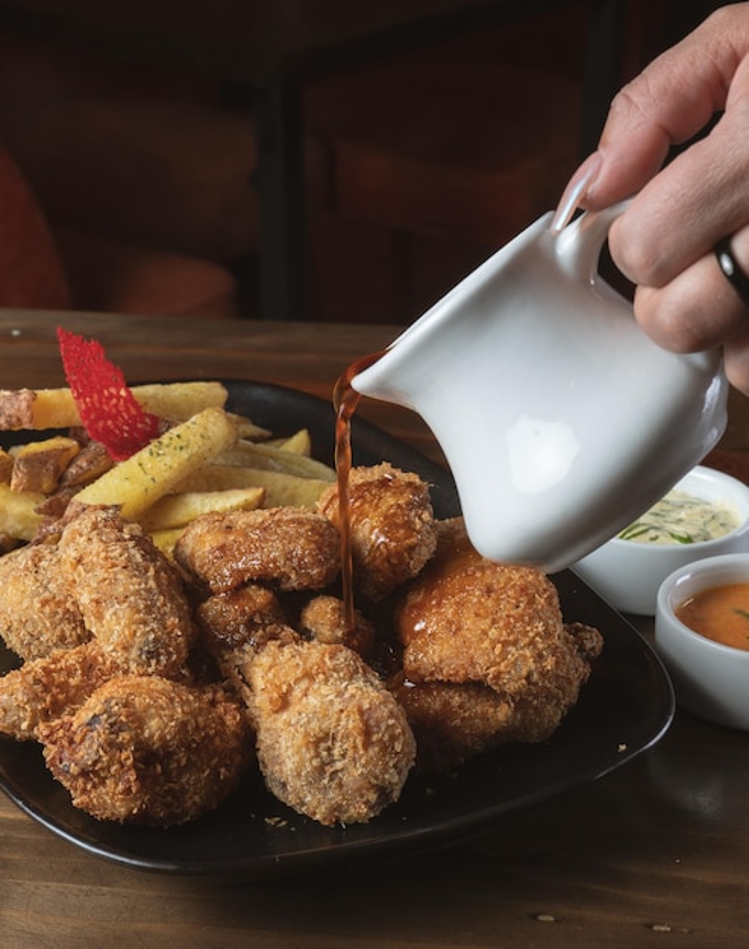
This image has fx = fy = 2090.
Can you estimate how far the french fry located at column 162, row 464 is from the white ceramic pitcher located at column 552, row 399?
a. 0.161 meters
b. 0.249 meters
b
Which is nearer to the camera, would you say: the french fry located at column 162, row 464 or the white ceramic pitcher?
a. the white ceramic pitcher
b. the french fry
a
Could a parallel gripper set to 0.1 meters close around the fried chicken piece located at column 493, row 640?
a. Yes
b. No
a
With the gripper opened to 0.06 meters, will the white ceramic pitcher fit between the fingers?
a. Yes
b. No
b
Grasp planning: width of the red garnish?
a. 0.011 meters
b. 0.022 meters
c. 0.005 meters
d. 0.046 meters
b
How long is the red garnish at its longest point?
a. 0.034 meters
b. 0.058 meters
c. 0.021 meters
b
